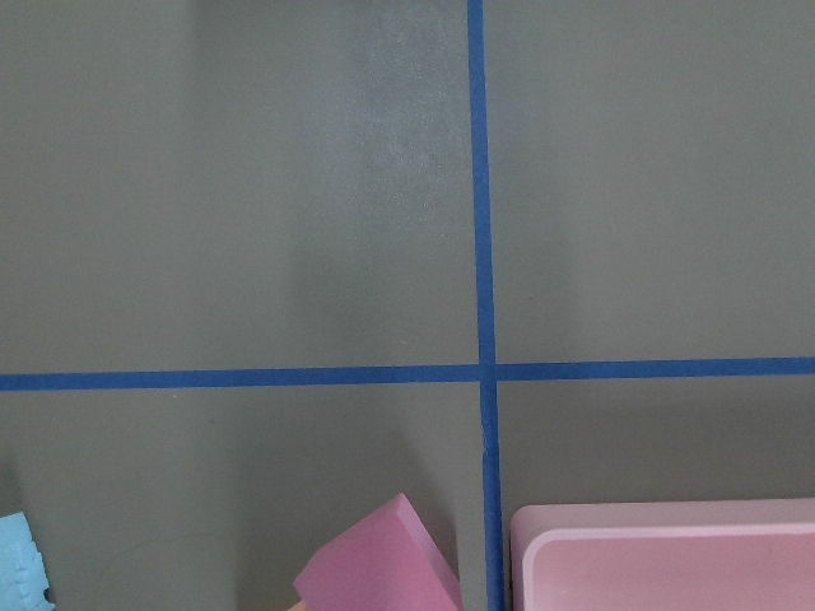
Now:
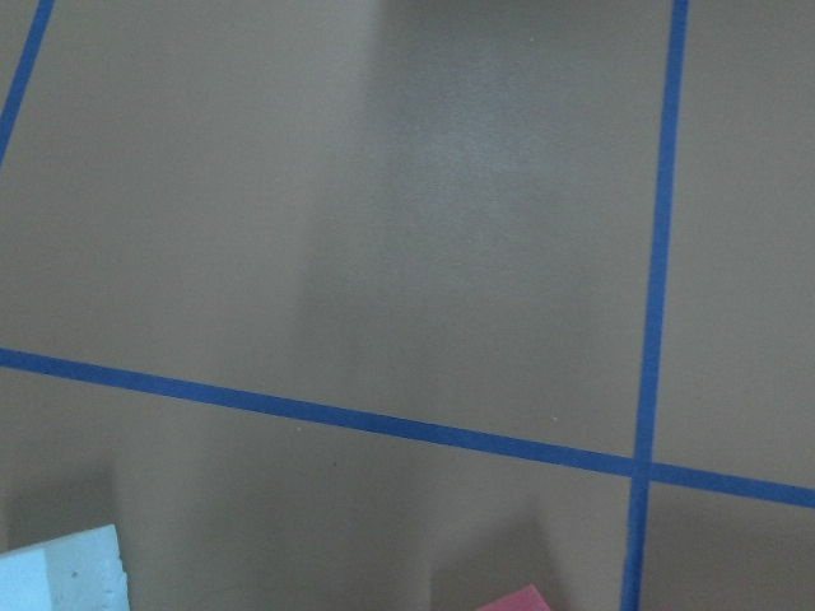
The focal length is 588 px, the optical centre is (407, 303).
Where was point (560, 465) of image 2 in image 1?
[415, 382]
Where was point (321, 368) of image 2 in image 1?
[187, 337]
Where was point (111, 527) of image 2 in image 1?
[20, 514]
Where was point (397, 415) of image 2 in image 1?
[262, 366]
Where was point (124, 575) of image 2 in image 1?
[38, 555]
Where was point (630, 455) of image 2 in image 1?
[476, 361]
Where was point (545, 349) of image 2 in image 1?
[387, 282]
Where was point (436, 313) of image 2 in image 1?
[283, 269]
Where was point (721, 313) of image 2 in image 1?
[540, 220]
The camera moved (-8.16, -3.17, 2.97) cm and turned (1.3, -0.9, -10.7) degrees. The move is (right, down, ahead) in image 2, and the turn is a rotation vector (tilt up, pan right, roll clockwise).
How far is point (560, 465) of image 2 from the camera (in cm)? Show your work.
Same point in image 1: (415, 382)
Lens distortion: small
Corrected for the turn = (415, 382) rotated by (-1.3, 0.9, 10.7) degrees = (408, 397)
Shift in x = 408 − 560 = -152 px
Pixels from centre = 408 − 407 = 1 px
Depth = (focal length × move right − pixels from centre × move ahead) / shift = (588 × (-8.16) − 1 × 2.97) / (-152) = (-4798.08 − 2.97) / (-152) = -4801.05 / (-152) = 31.6 cm
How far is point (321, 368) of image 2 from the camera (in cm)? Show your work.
Same point in image 1: (187, 337)
Lens distortion: small
Corrected for the turn = (187, 337) rotated by (-1.3, 0.9, 10.7) degrees = (194, 310)
Shift in x = 194 − 321 = -127 px
Pixels from centre = 194 − 407 = -213 px
Depth = (focal length × move right − pixels from centre × move ahead) / shift = (588 × (-8.16) − (-213) × 2.97) / (-127) = (-4798.08 − (-632.61)) / (-127) = -4165.47 / (-127) = 32.8 cm
